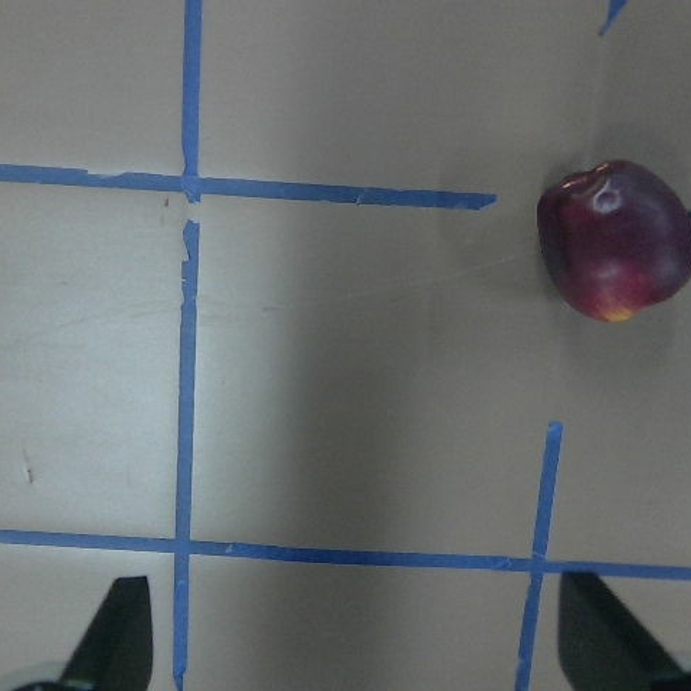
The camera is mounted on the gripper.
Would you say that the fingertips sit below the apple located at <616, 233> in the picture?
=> yes
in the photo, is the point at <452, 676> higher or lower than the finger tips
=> lower
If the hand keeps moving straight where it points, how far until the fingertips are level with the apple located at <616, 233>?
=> roughly 20.4 cm
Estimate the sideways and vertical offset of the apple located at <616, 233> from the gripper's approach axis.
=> right 15.3 cm, then up 9.5 cm
